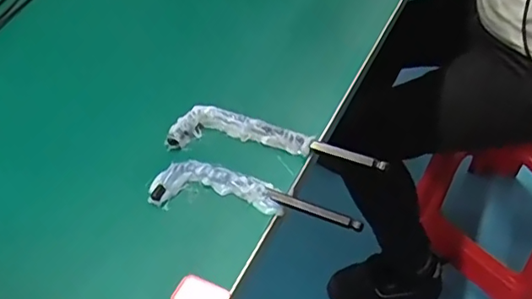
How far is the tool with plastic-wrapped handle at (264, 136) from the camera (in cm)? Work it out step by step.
Edges: (165, 140), (386, 162)
True size ≈ 18.6 cm
Size in pixels = √((386 - 165)² + (162 - 140)²) = 222 px
Focal length ≈ 550 px
Distance from the camera = focal length · true size / size in pixels = 550 · 18.6 / 222 = 46.1 cm
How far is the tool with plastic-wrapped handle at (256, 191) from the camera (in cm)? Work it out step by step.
Edges: (148, 195), (361, 221)
True size ≈ 16.4 cm
Size in pixels = √((361 - 148)² + (221 - 195)²) = 215 px
Distance from the camera = focal length · true size / size in pixels = 550 · 16.4 / 215 = 42.0 cm
